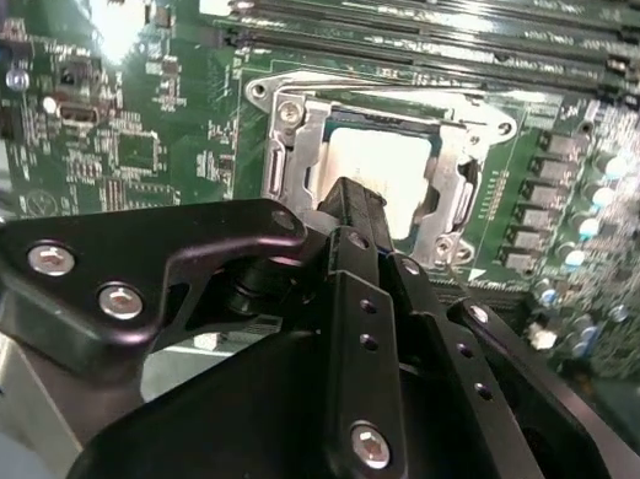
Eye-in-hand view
What depth does the camera see the cpu at (388, 156) at? Answer in a sentence.

I'd say 18.6 cm.

Tell me which of the spot at (362, 232) and the spot at (23, 346) sits nearer to the lens. Answer in a sentence.

The spot at (23, 346) is nearer the lens.

The spot at (122, 409) and the spot at (102, 95): how much farther off is the second one? Answer in a sentence.

I'd say 11.4 cm.

